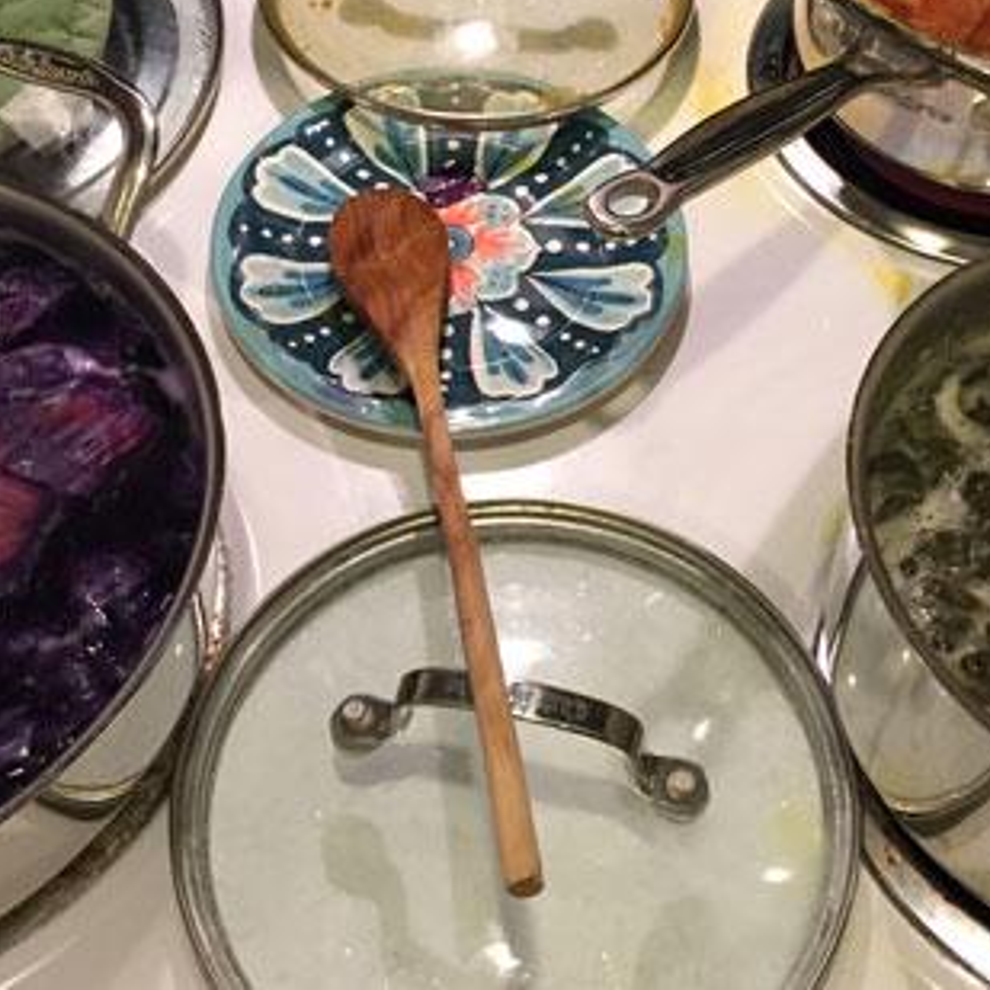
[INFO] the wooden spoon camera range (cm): 91.0
